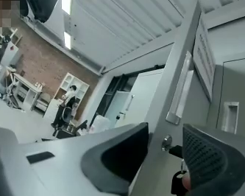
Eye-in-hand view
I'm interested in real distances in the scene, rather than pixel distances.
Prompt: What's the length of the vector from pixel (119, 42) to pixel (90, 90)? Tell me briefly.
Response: roughly 2.93 metres

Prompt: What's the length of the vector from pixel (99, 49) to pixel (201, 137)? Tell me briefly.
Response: roughly 3.71 metres

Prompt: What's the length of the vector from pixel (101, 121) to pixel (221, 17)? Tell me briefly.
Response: roughly 2.18 metres

